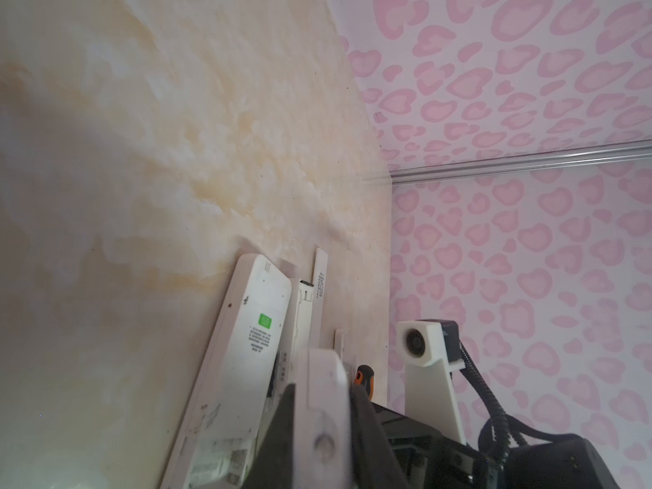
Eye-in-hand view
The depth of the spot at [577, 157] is 68.0 centimeters.
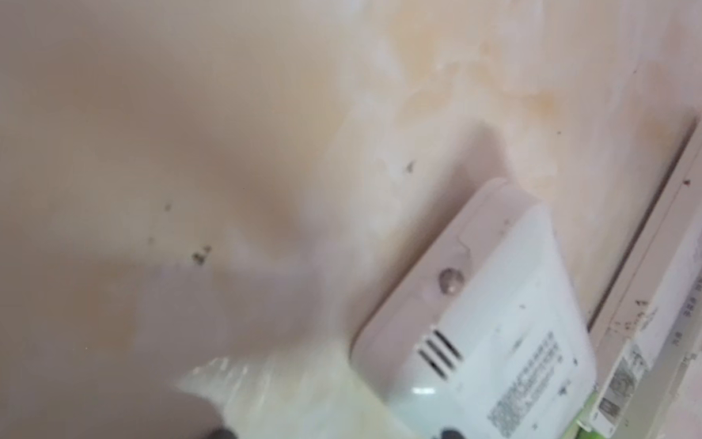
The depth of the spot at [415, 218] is 11.6 centimeters.
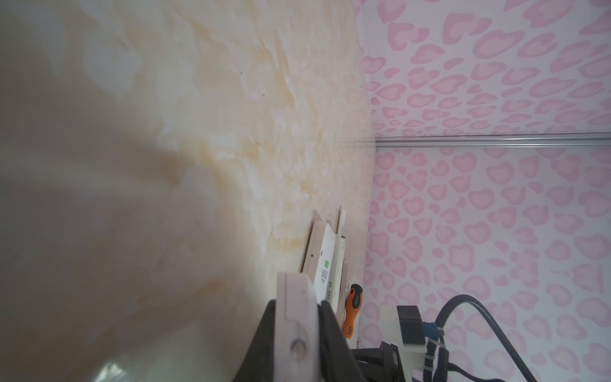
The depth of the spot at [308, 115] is 20.3 centimeters.
